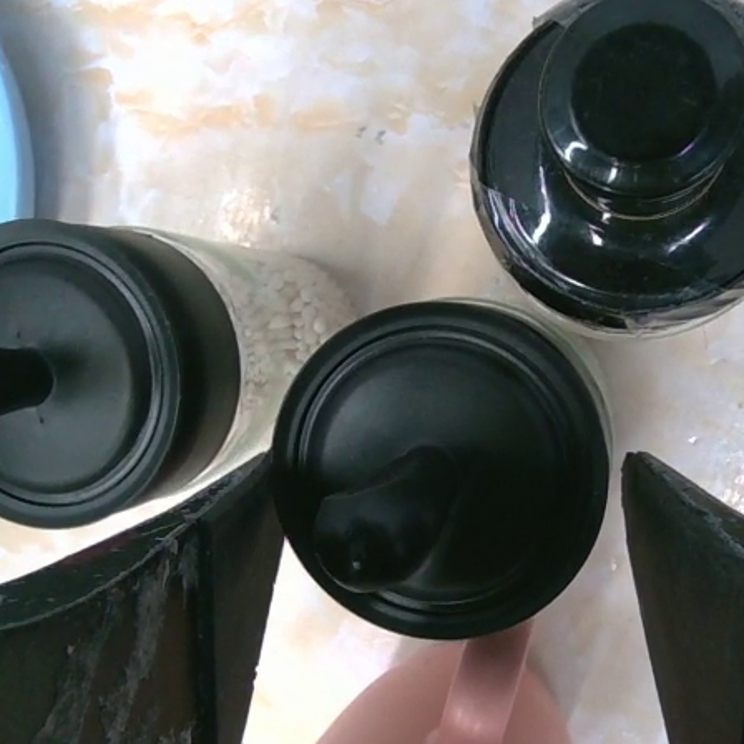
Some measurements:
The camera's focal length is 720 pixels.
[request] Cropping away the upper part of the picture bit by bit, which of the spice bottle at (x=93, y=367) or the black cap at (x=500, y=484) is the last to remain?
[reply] the black cap
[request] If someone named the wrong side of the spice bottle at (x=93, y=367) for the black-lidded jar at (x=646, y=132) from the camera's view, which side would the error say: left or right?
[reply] left
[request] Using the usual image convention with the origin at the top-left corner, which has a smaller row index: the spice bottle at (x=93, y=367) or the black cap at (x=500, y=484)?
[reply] the spice bottle
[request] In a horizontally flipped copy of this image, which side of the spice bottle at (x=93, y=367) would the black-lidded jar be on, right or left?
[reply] left
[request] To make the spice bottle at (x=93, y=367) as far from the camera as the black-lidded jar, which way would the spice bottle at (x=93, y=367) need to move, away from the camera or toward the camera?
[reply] toward the camera
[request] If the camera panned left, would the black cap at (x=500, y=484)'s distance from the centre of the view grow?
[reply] yes
